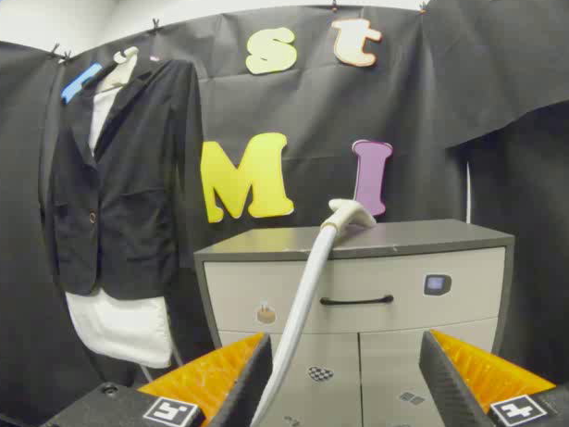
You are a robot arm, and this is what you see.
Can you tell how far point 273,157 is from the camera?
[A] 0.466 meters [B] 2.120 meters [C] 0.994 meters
[C]
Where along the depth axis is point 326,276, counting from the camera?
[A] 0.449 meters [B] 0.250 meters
[A]
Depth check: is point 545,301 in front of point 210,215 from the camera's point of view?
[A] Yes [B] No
[A]
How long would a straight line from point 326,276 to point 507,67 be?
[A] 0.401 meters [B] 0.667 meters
[B]
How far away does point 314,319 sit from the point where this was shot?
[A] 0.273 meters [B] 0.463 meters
[B]
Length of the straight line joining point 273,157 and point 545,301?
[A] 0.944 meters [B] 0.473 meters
[A]
